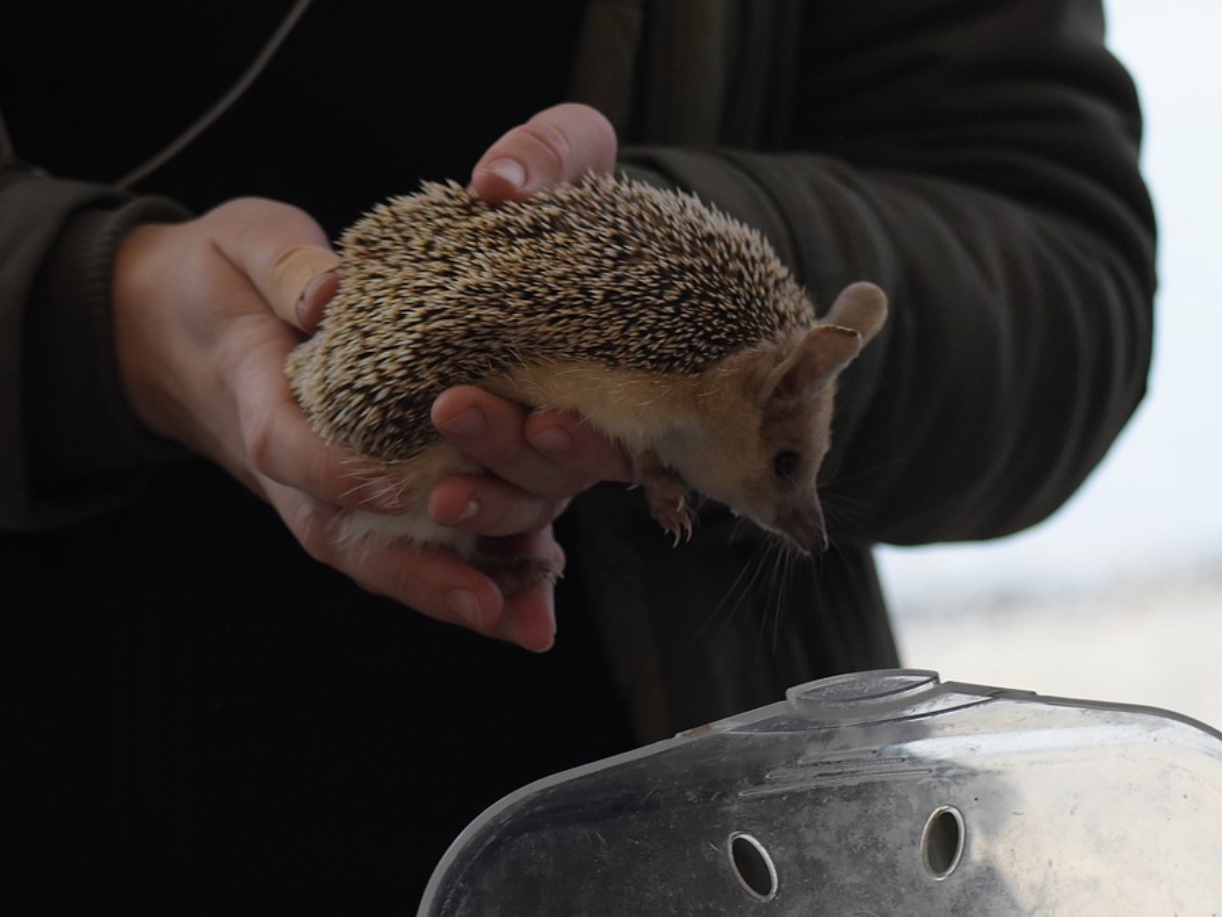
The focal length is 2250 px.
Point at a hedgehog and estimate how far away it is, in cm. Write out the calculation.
Position in the image: (584, 347)
Edges: (325, 322), (838, 371)
Size in the image = √((838 − 325)² + (371 − 322)²) = 515 px
Actual size ≈ 16.3 cm
Distance from the camera = focal length × actual size / size in the image = 2250 × 16.3 / 515 = 71.2 cm
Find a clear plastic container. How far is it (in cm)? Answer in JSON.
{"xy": [902, 813], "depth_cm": 66.7}
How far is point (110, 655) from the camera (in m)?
0.85
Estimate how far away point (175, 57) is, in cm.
84.3
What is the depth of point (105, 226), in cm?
76.1
